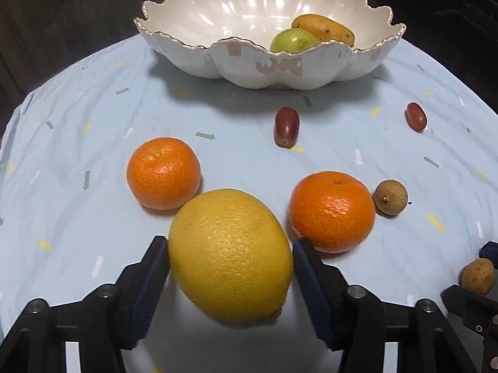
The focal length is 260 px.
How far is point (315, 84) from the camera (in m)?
0.19
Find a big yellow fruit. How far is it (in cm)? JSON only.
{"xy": [230, 257], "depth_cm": 9.1}
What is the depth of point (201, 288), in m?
0.09
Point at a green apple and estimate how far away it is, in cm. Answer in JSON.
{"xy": [291, 41], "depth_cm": 18.7}
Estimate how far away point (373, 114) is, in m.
0.20
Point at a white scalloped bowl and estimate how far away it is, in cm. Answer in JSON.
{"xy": [217, 29], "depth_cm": 29.8}
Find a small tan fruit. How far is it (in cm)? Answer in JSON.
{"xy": [391, 197], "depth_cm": 13.3}
